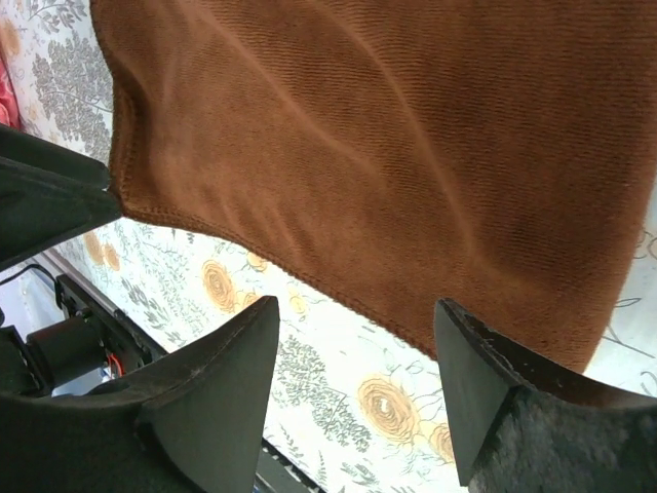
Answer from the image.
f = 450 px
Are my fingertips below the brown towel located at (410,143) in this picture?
Yes.
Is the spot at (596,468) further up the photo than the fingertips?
No.
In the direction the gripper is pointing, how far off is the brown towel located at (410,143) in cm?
5.3 centimetres along the approach axis.
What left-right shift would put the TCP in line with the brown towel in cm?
It comes to 2.0 centimetres to the right.
